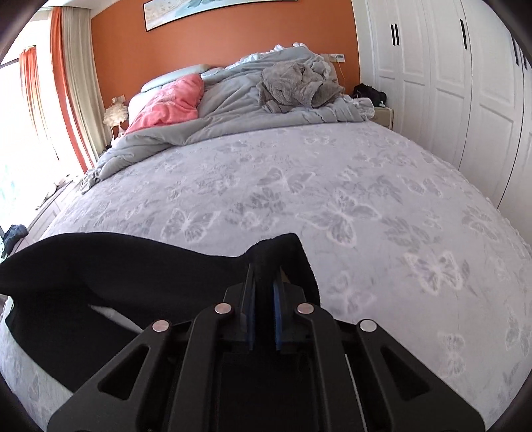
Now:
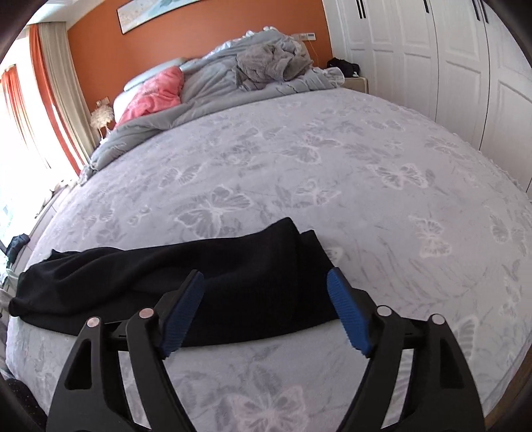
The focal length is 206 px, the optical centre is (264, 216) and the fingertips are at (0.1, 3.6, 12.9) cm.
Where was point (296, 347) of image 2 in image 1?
out of view
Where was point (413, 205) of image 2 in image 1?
[445, 317]
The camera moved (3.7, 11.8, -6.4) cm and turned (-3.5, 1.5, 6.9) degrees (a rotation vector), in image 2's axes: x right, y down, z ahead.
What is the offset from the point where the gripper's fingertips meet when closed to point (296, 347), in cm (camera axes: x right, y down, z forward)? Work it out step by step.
Match in image 1: out of view, so can't triangulate
Estimated depth ≈ 16.7 cm
Right of the camera ≈ 3.1 cm
Down from the camera ≈ 12.7 cm
Offset = (right, down, depth) - fingertips = (3.1, 12.7, 16.7) - (0.1, 3.6, 12.9) = (3.0, 9.1, 3.8) cm
Would closing now pinch that exact spot? no
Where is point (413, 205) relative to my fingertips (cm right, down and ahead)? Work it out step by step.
Match in image 1: (445, 317)
Lens distortion: too large to triangulate
Estimated depth ≈ 25.8 cm
Right of the camera ≈ 23.1 cm
Down from the camera ≈ -1.6 cm
Offset = (right, down, depth) - fingertips = (23.1, -1.6, 25.8) - (0.1, 3.6, 12.9) = (23.0, -5.2, 12.9) cm
Would closing now pinch that exact spot? no
